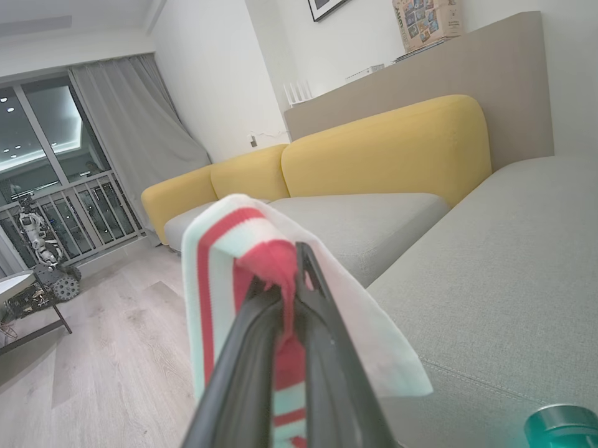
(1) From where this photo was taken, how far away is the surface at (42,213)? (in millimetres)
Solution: Depth: 2935 mm.
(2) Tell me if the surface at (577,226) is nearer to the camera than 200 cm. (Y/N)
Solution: Y
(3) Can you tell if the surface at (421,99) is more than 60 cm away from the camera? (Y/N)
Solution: Y
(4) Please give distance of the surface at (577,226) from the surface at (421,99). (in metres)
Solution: ~1.007 m
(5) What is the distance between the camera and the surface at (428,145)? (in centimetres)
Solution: Depth: 119.8 cm.
